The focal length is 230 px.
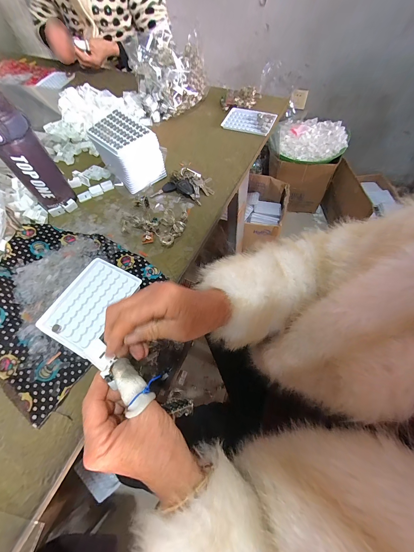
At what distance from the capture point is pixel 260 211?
1084 millimetres

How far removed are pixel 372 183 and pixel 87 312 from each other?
4.833ft

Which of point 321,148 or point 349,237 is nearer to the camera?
point 349,237

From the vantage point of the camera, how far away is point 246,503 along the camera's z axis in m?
0.21

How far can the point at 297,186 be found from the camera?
1224 mm

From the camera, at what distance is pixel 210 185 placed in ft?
1.70

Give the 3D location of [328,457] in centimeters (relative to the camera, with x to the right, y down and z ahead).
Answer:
(10.3, 15.4, 19.9)

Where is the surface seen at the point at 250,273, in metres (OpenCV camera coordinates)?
(0.051, -0.003, 0.278)

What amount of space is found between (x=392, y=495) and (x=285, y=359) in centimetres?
14.8

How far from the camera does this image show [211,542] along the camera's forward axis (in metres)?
0.18

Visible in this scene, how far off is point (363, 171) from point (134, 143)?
4.485 ft

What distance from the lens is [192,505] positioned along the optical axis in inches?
7.75

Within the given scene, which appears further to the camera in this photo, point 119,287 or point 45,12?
point 45,12

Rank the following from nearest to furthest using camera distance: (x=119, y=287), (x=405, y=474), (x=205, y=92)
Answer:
(x=405, y=474), (x=119, y=287), (x=205, y=92)

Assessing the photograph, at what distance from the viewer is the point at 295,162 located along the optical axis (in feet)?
3.71

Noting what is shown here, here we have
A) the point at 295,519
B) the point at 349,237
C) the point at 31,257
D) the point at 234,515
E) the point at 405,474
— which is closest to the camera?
the point at 405,474

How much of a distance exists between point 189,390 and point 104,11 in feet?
4.64

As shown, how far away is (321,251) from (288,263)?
0.05 meters

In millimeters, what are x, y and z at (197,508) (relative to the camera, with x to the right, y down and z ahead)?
(-8, 192, 193)

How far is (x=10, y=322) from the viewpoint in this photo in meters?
0.36

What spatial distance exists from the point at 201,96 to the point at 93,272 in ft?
2.07

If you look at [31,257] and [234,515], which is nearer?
[234,515]

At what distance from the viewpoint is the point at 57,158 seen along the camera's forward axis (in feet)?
1.98
